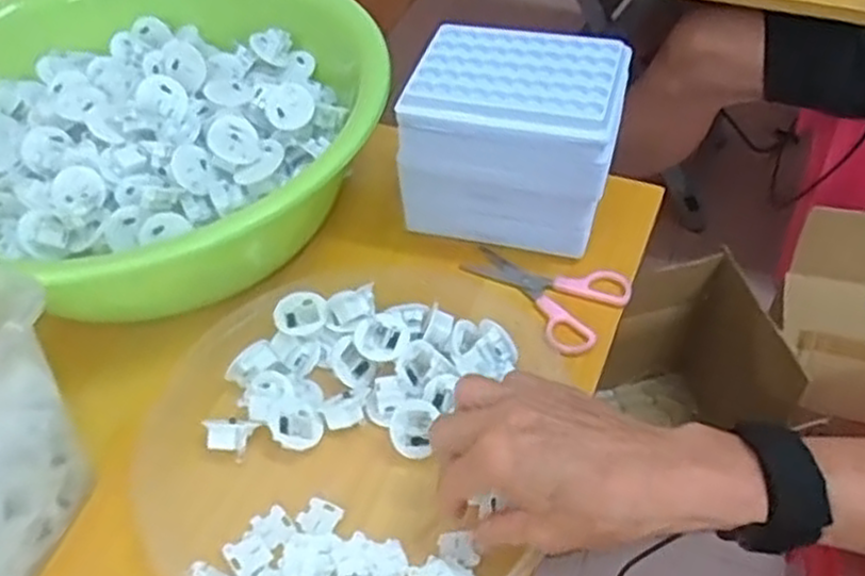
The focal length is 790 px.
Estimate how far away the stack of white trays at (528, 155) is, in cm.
53.3
